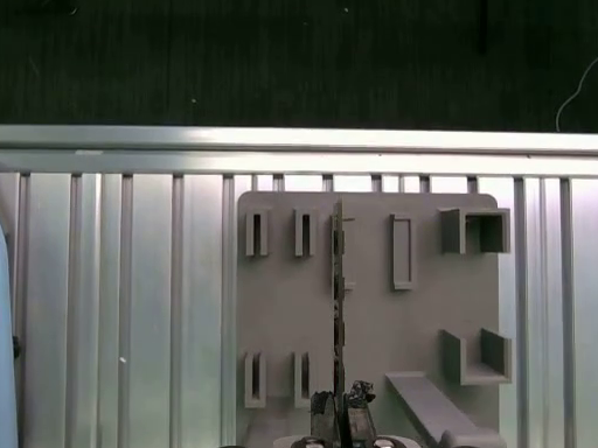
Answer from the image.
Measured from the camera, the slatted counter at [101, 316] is 14 inches away.
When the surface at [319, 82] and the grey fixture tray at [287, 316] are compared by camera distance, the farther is the surface at [319, 82].
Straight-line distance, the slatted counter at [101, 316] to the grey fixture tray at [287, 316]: 6 inches.
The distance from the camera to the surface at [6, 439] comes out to 13 inches.
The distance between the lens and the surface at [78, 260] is 14 inches.
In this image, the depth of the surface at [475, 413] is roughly 14 inches.
